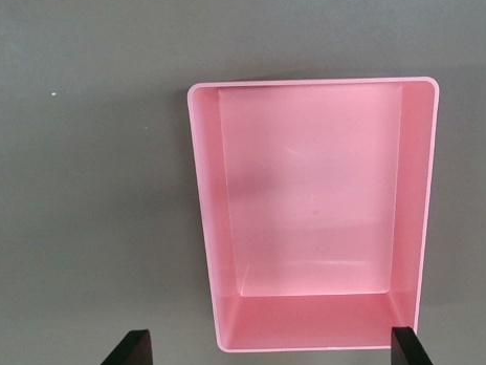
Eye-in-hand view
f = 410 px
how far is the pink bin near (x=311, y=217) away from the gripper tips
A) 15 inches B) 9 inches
A) 15 inches
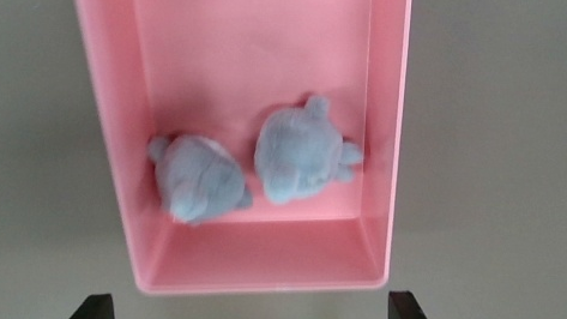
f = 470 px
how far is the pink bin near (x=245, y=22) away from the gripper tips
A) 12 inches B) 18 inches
A) 12 inches
